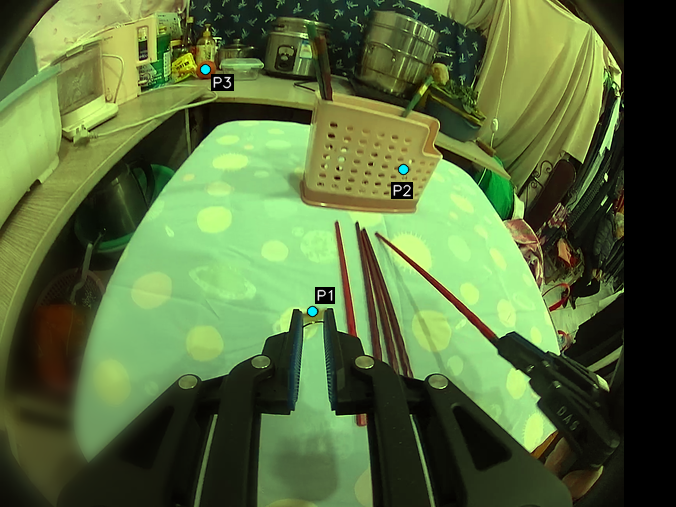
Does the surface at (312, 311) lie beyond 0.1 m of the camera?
Yes
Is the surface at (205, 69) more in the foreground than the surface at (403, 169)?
No
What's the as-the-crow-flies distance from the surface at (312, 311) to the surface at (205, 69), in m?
0.890 m
